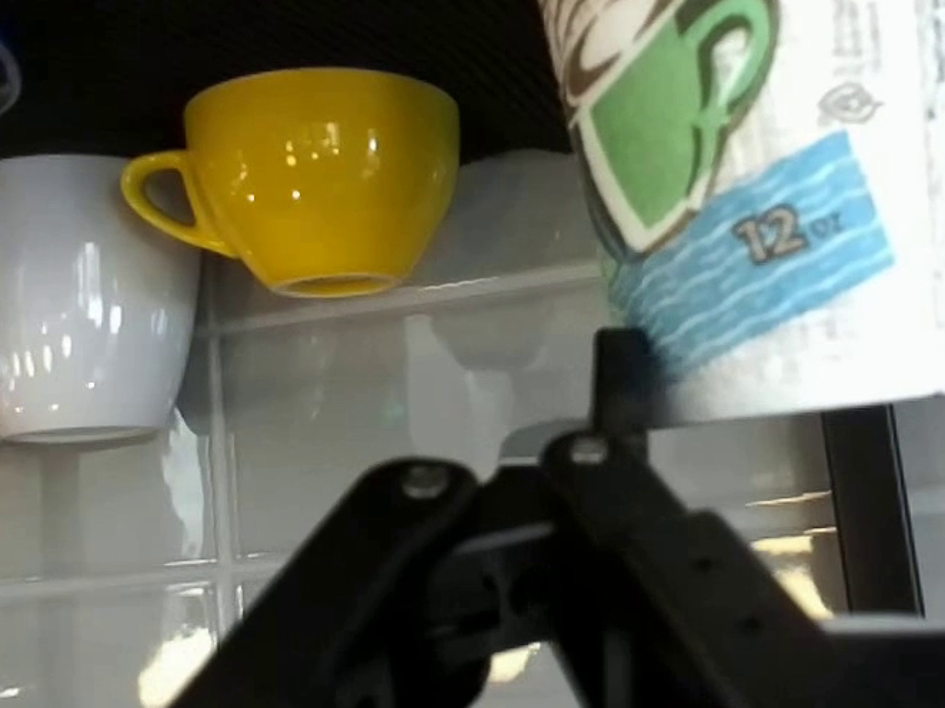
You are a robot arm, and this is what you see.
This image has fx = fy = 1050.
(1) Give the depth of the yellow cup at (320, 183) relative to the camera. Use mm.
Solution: I'd estimate 334mm.
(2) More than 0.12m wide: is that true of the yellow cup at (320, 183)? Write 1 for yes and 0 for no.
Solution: 0
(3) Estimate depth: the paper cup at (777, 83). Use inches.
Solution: 5.6in or so.
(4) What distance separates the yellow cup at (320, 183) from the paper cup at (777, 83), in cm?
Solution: Looks like 22.6cm.
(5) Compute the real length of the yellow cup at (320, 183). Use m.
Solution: Approximately 0.113m.
